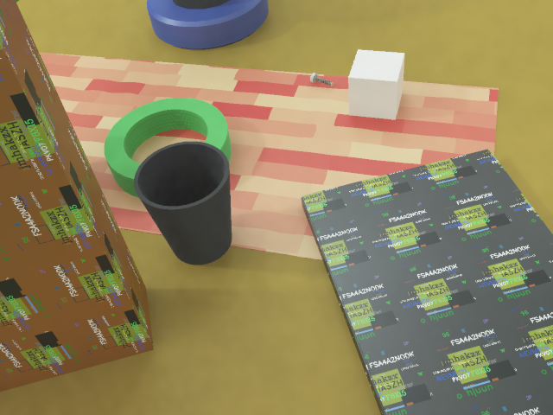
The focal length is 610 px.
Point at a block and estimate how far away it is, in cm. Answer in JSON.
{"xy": [376, 84], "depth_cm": 53.5}
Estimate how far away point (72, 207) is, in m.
0.312
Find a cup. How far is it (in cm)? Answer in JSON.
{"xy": [186, 184], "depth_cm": 47.3}
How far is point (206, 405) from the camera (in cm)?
39.1
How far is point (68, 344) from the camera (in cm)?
39.4
